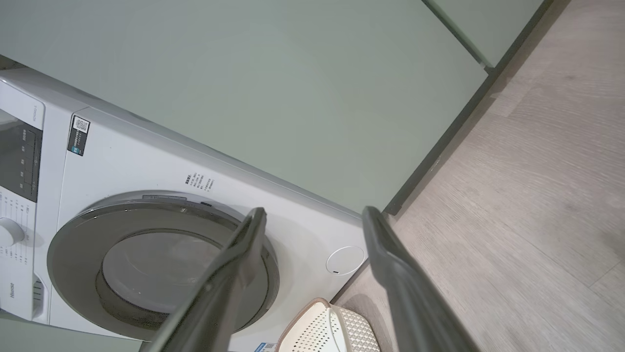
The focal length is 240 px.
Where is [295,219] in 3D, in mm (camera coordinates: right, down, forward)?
(-44, 56, 577)

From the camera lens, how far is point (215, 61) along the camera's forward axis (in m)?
0.40

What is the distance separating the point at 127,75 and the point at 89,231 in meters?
0.30

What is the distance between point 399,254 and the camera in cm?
8.1

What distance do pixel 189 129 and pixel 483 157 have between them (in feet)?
2.11

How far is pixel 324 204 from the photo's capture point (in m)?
0.59

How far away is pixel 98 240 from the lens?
471 mm

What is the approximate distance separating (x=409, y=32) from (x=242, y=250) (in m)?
0.53

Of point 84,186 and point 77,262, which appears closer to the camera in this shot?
point 84,186

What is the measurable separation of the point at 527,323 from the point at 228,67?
0.66m

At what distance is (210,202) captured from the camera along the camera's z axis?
510 mm

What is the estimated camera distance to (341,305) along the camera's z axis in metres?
0.77

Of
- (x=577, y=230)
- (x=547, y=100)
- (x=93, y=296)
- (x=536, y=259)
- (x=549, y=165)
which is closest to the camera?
(x=577, y=230)

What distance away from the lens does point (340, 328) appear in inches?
21.17

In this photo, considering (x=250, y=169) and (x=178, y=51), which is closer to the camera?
(x=178, y=51)

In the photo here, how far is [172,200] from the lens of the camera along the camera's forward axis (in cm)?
46.0

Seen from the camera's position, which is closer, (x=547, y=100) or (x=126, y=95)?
(x=126, y=95)

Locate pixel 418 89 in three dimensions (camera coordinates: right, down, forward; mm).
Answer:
(222, -225, 499)

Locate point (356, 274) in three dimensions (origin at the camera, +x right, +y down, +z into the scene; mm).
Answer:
(135, 245, 748)

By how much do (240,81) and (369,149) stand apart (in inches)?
11.88

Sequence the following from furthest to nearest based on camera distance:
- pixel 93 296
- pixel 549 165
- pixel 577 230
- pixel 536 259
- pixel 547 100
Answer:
pixel 93 296, pixel 547 100, pixel 549 165, pixel 536 259, pixel 577 230

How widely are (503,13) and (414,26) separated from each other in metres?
0.20

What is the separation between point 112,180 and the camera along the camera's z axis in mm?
442
